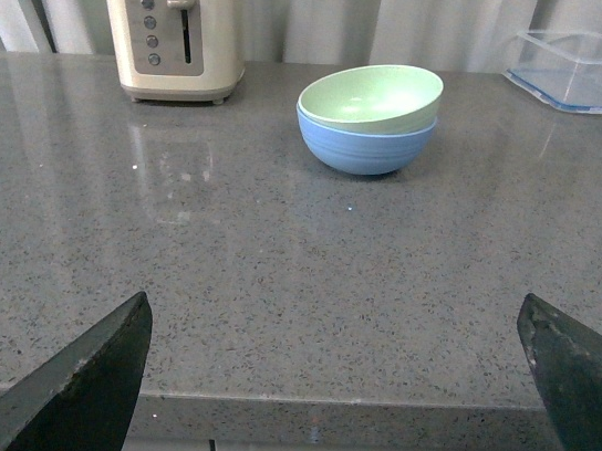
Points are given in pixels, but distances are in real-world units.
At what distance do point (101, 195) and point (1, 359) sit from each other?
178mm

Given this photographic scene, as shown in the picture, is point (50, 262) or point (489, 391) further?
point (50, 262)

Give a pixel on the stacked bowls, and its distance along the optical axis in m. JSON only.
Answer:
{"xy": [370, 123], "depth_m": 0.370}

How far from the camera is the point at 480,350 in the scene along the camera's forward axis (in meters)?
0.26

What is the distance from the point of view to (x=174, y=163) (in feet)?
1.44

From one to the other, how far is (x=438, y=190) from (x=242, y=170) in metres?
0.19

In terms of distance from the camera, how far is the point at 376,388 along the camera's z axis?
23.2 cm

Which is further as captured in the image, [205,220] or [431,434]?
[205,220]

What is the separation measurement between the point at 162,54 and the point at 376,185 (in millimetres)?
308

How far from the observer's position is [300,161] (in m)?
0.45

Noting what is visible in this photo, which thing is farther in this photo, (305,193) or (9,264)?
(305,193)

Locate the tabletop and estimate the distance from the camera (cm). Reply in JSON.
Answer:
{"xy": [269, 265], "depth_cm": 31.0}

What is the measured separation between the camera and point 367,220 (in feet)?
1.20

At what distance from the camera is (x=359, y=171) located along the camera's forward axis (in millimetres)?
412

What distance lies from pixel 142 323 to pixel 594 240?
38.2 centimetres

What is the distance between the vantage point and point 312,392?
0.749ft

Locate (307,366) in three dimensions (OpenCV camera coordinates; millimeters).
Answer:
(3, 76, 241)

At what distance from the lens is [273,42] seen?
0.79 meters

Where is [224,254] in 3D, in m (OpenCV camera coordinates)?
(-0.056, 0.021, 0.318)
